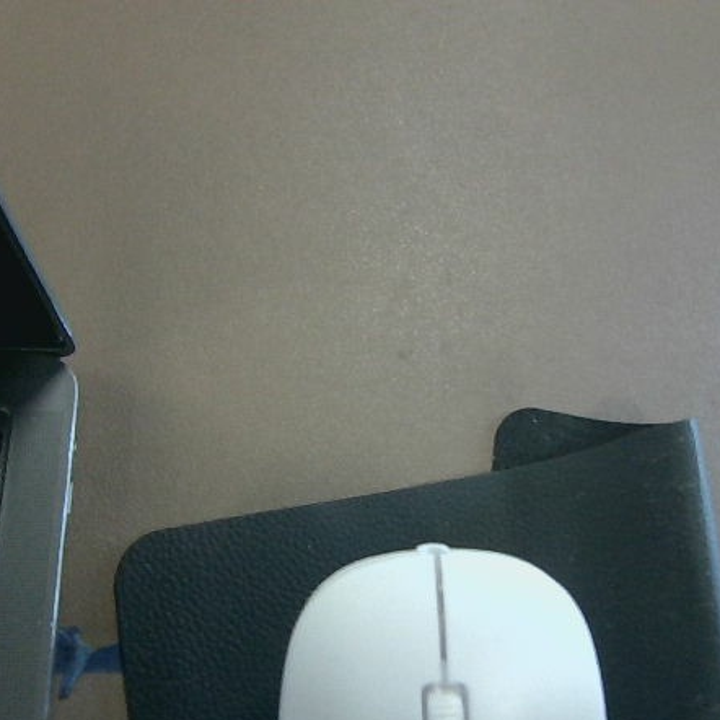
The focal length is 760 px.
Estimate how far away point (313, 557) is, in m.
0.181
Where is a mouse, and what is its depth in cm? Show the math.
Pixel: (442, 660)
Edge pixels: (285, 662), (597, 662)
Apparent span = 597 - 285 = 312 px
Physical span ≈ 5.8 cm
Depth = focal length * physical span / apparent span = 760 * 5.8 / 312 = 14.1 cm
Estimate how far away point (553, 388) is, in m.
0.213
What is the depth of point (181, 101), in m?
0.224
